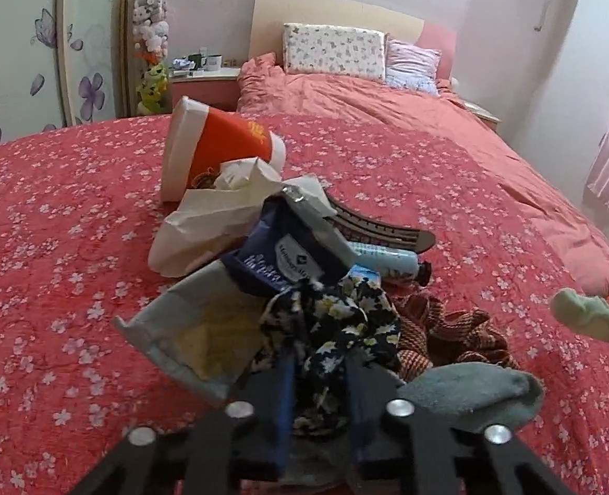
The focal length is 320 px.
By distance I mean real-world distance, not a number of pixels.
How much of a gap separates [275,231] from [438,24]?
99.86 inches

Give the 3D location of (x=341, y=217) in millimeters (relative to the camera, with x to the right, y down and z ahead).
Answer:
(26, -22, 227)

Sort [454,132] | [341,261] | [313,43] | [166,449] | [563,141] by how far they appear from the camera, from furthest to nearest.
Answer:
[563,141] > [313,43] > [454,132] > [341,261] > [166,449]

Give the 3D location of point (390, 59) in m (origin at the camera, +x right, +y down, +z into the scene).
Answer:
(0.544, -1.249, 1.795)

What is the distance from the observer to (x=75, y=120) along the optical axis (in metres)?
1.174

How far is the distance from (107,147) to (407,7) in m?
2.306

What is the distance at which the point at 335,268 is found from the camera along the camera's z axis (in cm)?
13.6

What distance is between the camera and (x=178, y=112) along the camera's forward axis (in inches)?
6.84

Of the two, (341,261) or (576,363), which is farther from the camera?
(576,363)

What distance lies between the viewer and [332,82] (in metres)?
1.592

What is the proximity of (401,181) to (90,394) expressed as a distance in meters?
0.311

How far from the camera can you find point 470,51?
1941 millimetres

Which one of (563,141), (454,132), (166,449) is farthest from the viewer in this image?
(563,141)

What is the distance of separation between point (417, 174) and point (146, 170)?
275mm

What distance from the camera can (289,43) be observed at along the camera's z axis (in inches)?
63.48

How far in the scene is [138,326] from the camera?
4.20 inches

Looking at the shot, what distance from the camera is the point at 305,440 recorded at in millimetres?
92

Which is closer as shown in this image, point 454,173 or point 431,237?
point 431,237

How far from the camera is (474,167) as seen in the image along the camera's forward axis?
0.387 meters

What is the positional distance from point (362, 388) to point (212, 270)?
0.067 meters

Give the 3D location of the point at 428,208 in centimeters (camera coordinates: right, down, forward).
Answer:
(11.4, -3.7, 27.9)

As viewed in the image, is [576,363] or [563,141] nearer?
[576,363]
